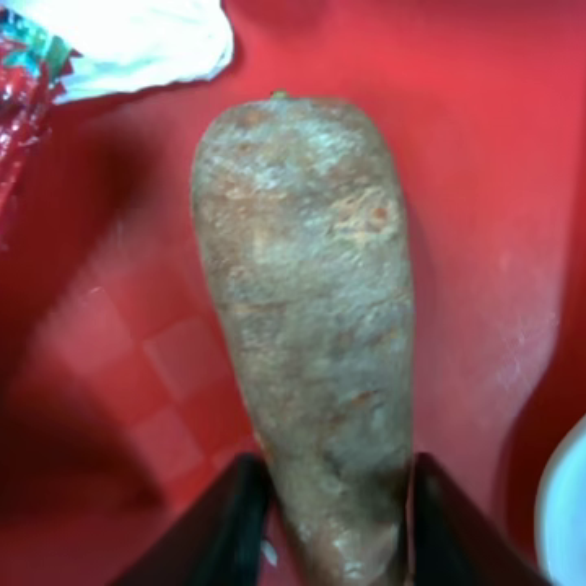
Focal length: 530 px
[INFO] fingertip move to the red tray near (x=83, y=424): Left 4.5 centimeters, up 0.9 centimeters and forward 0.4 centimeters.
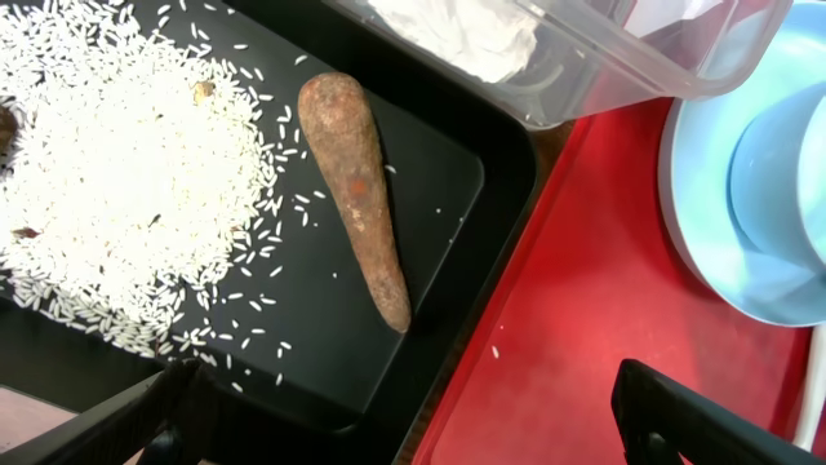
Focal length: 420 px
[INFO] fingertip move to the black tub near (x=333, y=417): Left 4.0 centimeters, down 10.7 centimeters and forward 8.0 centimeters.
